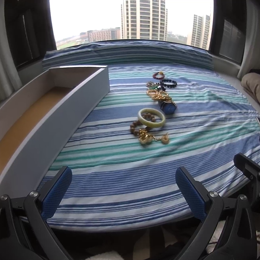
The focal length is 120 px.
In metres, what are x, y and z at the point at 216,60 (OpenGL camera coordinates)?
(0.720, 0.568, -0.705)

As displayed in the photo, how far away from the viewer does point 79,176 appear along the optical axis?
0.23m

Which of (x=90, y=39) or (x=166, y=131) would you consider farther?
(x=90, y=39)

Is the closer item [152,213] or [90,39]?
[152,213]

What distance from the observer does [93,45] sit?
0.58 metres

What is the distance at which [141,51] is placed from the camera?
0.63 metres

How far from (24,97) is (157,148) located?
518mm

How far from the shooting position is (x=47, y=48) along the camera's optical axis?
22.73 inches

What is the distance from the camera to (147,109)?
35.1 centimetres

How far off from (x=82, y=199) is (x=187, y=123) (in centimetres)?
33.0

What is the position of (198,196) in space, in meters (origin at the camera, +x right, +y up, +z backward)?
(0.048, -0.045, -0.067)

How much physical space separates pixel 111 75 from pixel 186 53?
0.56m

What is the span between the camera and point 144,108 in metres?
0.35

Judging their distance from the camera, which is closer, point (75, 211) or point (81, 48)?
point (75, 211)

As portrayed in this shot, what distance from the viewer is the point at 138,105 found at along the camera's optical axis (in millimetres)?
384

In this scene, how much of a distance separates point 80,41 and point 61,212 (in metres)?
0.93

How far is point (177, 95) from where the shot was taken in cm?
43.3

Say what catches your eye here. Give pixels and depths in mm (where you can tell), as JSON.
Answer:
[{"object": "dark bead bracelet", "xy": [169, 82]}, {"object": "red bead bracelet", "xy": [158, 75]}, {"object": "blue watch", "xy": [167, 106], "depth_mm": 342}, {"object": "striped bed cover", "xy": [124, 179], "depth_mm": 229}, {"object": "gold chain", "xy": [152, 137]}, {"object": "long white box", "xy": [48, 127], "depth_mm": 211}]
